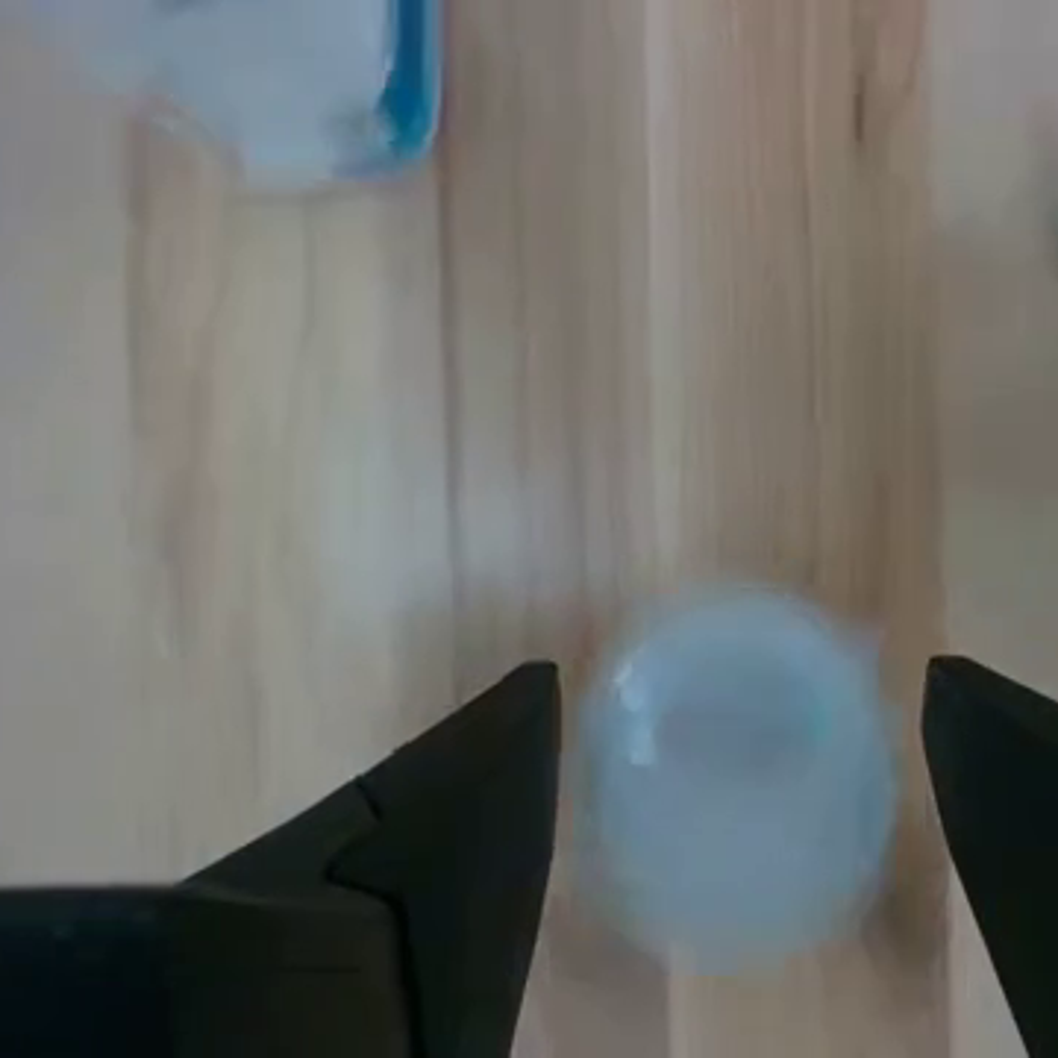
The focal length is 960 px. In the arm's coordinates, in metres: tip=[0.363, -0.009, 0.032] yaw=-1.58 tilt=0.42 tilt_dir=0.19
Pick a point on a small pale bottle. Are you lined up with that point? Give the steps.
Small pale bottle: pixel (727, 774)
Spot straight below the gripper: (740, 679)
Gap right in the image ≈ -0.002 m
Gap up in the image ≈ -0.014 m
Image right, in the arm's axes = (cos(yaw), sin(yaw)) = (cos(-1.58), sin(-1.58)) = (-0.009, -1.000)
Image up, in the arm's axes = (-sin(yaw), cos(yaw)) = (1.000, -0.009)
Move = gap right · image right + gap up · image up = -0.002 · (-0.009, -1.000) + (-0.014) · (1.000, -0.009) = (-0.014, 0.002) m
Target = tip + move = (0.363, -0.009) + (-0.014, 0.002) = (0.349, -0.007) m
Length of the move = √((-0.014)² + 0.002²) = 0.014 m
Lined up (within 0.02 m)? 0.014 < 0.02, so yes
